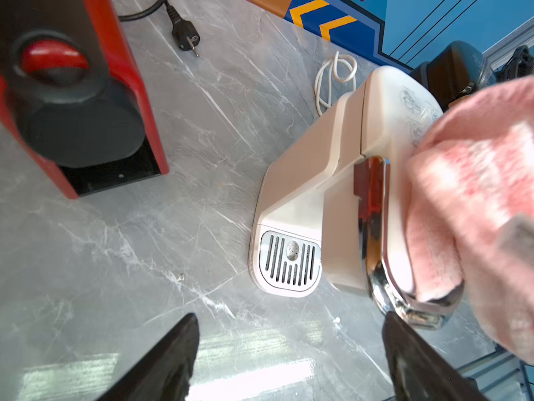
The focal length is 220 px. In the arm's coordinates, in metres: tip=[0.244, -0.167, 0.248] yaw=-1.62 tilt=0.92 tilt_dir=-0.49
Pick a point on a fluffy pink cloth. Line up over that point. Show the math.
Fluffy pink cloth: at (521, 151)
Spot straight below the gripper: (204, 296)
Gap right in the image ≈ 0.067 m
Gap up in the image ≈ 0.060 m
Image right, in the arm's axes = (cos(yaw), sin(yaw)) = (cos(-1.62), sin(-1.62)) = (-0.049, -0.999)
Image up, in the arm's axes = (-sin(yaw), cos(yaw)) = (0.999, -0.049)
Move = gap right × image right + gap up × image up = 0.067 × (-0.049, -0.999) + 0.060 × (0.999, -0.049) = (0.057, -0.070) m
Goal = tip + move = (0.244, -0.167) + (0.057, -0.070) = (0.301, -0.237) m
Distance to move = √(0.057² + (-0.070)²) = 0.090 m
Lined up before the move (within 0.02 m)? 0.090 ≥ 0.02, so no
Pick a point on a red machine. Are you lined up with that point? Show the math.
Red machine: at (62, 89)
Spot straight below the gripper: (204, 296)
Gap right in the image ≈ -0.107 m
Gap up in the image ≈ 0.099 m
Image right, in the arm's axes = (cos(yaw), sin(yaw)) = (cos(-1.62), sin(-1.62)) = (-0.049, -0.999)
Image up, in the arm's axes = (-sin(yaw), cos(yaw)) = (0.999, -0.049)
Move = gap right × image right + gap up × image up = -0.107 × (-0.049, -0.999) + 0.099 × (0.999, -0.049) = (0.104, 0.102) m
Goal = tip + move = (0.244, -0.167) + (0.104, 0.102) = (0.348, -0.065) m
Distance to move = √(0.104² + 0.102²) = 0.146 m
Lined up (within 0.02 m)? 0.146 ≥ 0.02, so no
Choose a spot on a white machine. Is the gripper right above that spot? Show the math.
White machine: at (329, 229)
Spot straight below the gripper: (204, 296)
Gap right in the image ≈ 0.072 m
Gap up in the image ≈ 0.057 m
Image right, in the arm's axes = (cos(yaw), sin(yaw)) = (cos(-1.62), sin(-1.62)) = (-0.049, -0.999)
Image up, in the arm's axes = (-sin(yaw), cos(yaw)) = (0.999, -0.049)
Move = gap right × image right + gap up × image up = 0.072 × (-0.049, -0.999) + 0.057 × (0.999, -0.049) = (0.053, -0.075) m
Goal = tip + move = (0.244, -0.167) + (0.053, -0.075) = (0.297, -0.242) m
Distance to move = √(0.053² + (-0.075)²) = 0.092 m
Lined up (within 0.02 m)? 0.092 ≥ 0.02, so no
